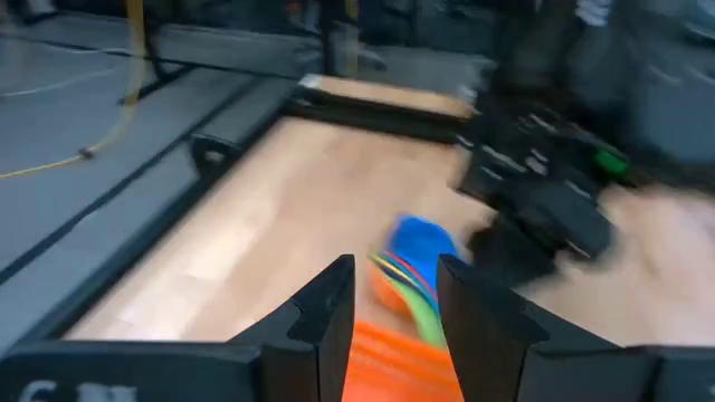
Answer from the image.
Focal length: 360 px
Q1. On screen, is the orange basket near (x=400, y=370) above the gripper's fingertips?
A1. No.

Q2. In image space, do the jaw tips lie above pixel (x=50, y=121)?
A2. No.

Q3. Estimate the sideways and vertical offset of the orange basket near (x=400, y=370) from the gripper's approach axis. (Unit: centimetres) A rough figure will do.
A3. Go 2 centimetres right and 17 centimetres down.

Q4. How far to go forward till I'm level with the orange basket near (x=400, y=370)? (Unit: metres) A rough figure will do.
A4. Around 0.13 metres forward.

